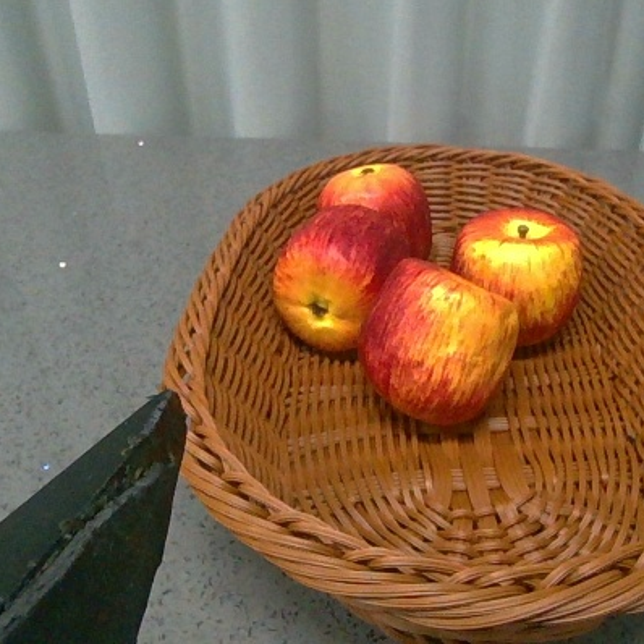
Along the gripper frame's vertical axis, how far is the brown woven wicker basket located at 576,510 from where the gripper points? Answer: down 14.0 centimeters
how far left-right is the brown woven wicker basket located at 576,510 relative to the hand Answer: right 6.7 centimeters
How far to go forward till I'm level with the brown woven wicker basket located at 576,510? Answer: 9.2 centimeters
